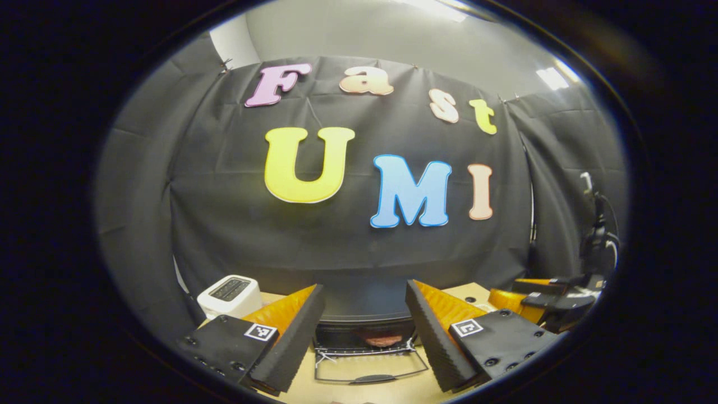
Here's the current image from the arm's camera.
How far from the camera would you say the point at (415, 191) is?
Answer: Around 69.2cm.
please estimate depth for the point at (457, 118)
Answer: 71.2cm.
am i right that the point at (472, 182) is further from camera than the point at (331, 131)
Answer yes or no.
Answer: yes
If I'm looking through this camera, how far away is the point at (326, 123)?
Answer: I'd estimate 64.0cm.
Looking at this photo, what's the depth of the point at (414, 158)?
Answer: I'd say 69.4cm.
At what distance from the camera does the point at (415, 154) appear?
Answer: The camera is 69.3cm from the point at (415, 154).
